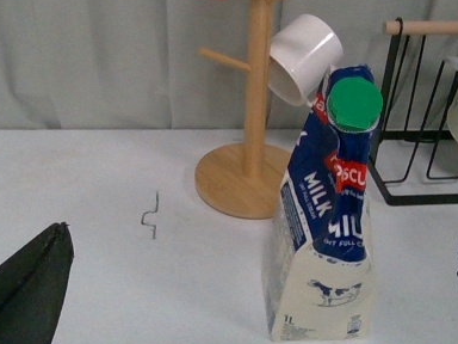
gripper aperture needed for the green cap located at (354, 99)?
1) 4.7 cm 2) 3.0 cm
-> 2) 3.0 cm
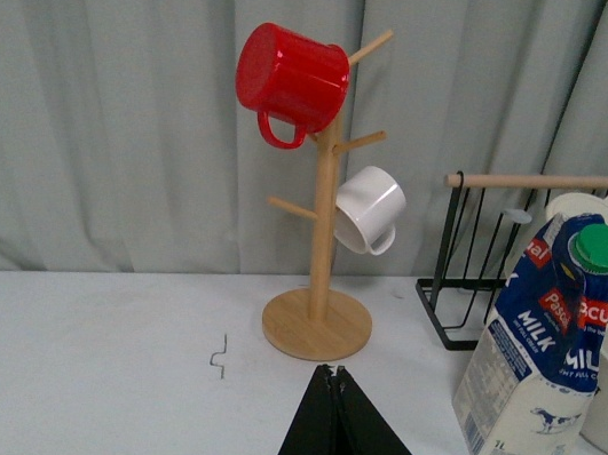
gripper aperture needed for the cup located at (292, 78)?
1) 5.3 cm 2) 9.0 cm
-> 2) 9.0 cm
